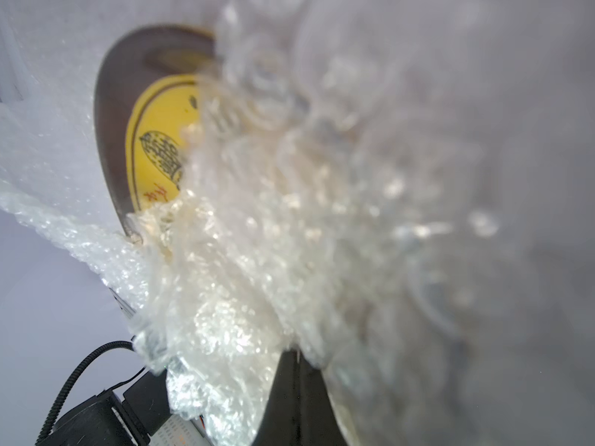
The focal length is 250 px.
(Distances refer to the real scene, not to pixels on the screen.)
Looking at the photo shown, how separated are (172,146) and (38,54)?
140 millimetres

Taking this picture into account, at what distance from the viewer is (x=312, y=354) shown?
3.41 inches

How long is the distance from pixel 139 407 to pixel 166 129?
1.128 ft

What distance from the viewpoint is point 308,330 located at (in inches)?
3.49

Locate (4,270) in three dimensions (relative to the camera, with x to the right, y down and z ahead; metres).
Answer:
(-0.503, 0.075, 0.425)

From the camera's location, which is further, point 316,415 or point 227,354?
point 227,354

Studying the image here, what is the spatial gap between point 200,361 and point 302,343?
6.6 cm

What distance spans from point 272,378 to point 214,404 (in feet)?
0.160

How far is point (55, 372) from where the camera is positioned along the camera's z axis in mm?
464

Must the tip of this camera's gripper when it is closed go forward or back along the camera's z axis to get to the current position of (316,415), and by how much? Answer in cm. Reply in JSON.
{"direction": "back", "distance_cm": 3.1}

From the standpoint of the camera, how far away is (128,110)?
0.110 metres

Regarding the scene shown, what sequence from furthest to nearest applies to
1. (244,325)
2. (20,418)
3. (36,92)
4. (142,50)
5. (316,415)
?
1. (20,418)
2. (36,92)
3. (244,325)
4. (142,50)
5. (316,415)

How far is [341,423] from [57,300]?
24.16 inches

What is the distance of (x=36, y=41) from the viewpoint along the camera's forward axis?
0.147 metres

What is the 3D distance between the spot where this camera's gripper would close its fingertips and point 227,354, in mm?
40

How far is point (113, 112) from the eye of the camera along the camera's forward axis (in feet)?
0.387

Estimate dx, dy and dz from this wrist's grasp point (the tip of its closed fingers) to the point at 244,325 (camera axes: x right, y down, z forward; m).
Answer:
(-0.023, -0.008, 0.014)

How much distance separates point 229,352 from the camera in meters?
0.116

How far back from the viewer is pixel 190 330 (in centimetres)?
12.6

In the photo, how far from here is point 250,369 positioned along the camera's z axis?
112 mm

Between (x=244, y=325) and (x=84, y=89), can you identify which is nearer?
(x=244, y=325)

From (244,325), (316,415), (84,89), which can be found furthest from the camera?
(84,89)

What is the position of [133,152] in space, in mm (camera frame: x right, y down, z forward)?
(-82, -33, 124)

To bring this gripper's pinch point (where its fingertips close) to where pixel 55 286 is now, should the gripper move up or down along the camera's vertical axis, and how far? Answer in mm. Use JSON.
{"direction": "down", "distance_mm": 63}

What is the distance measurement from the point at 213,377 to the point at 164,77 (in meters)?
0.124

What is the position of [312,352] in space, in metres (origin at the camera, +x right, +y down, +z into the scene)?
(0.005, 0.042, 0.087)

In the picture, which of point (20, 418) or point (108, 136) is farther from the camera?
point (20, 418)
